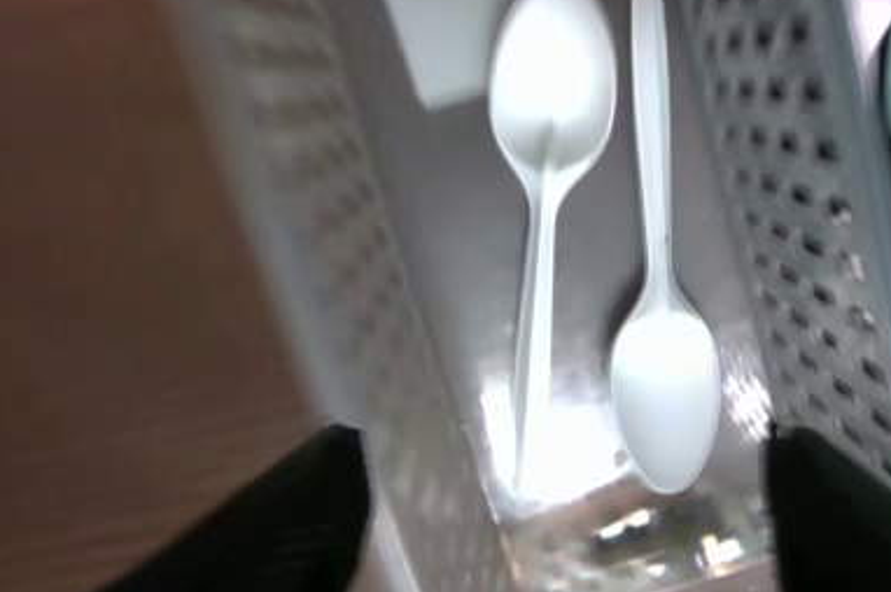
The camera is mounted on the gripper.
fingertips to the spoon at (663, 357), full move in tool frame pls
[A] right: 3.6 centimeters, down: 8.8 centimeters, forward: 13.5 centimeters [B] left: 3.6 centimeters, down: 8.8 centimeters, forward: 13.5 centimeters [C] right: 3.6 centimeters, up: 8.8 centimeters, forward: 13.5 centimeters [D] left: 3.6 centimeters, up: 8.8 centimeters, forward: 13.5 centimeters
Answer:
[A]
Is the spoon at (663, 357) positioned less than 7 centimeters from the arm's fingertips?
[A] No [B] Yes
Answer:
[A]
